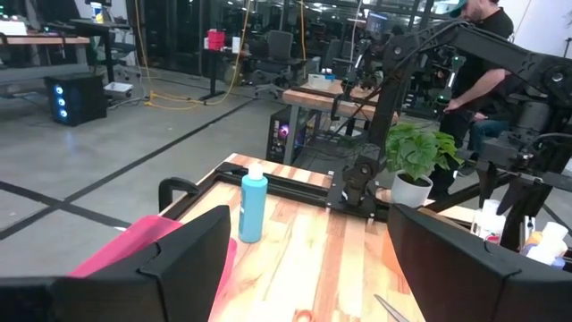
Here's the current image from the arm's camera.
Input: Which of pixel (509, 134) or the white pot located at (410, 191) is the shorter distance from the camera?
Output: pixel (509, 134)
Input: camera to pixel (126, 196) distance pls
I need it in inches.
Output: about 81 in
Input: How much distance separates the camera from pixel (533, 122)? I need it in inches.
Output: about 19 in
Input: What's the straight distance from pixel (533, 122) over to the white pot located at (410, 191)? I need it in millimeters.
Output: about 311 mm
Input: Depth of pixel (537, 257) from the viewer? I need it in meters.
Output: about 0.41 m
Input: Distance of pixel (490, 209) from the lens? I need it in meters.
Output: about 0.54 m
